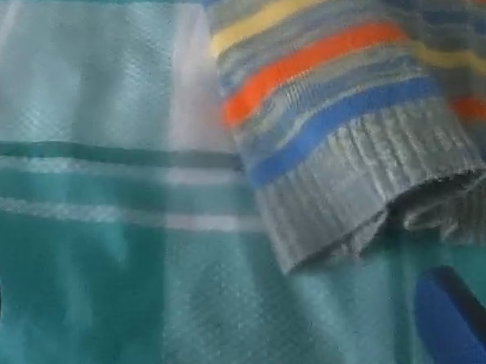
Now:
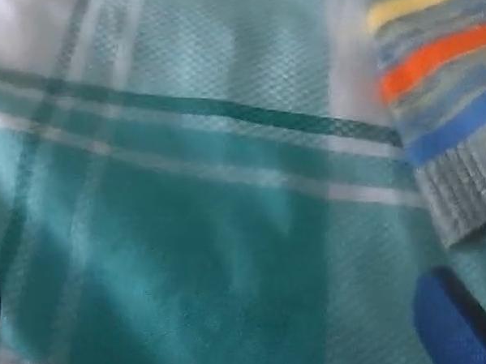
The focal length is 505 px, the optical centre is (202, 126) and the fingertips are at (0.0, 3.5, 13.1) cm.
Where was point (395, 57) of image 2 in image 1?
[234, 83]
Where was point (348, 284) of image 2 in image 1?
[183, 311]
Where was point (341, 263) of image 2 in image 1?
[177, 292]
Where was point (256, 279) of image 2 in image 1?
[91, 308]
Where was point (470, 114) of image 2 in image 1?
[306, 135]
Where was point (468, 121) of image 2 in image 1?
[304, 142]
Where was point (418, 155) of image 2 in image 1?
[258, 180]
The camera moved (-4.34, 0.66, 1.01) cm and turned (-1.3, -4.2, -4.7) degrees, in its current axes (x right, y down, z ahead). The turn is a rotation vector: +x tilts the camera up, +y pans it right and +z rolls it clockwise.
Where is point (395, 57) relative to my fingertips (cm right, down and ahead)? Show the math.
In image 1: (234, 83)
Lens distortion: too large to triangulate
Estimated depth ≈ 17.3 cm
Right of the camera ≈ 7.0 cm
Down from the camera ≈ -2.5 cm
From the fingertips = (right, down, depth) - fingertips = (7.0, -2.5, 17.3) - (0.0, 3.5, 13.1) = (7.0, -6.0, 4.2) cm
Between the fingers? no
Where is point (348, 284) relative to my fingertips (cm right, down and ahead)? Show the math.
In image 1: (183, 311)
Lens distortion: too large to triangulate
Estimated depth ≈ 14.2 cm
Right of the camera ≈ 4.4 cm
Down from the camera ≈ 4.8 cm
From the fingertips = (right, down, depth) - fingertips = (4.4, 4.8, 14.2) - (0.0, 3.5, 13.1) = (4.4, 1.3, 1.1) cm
Between the fingers? maybe
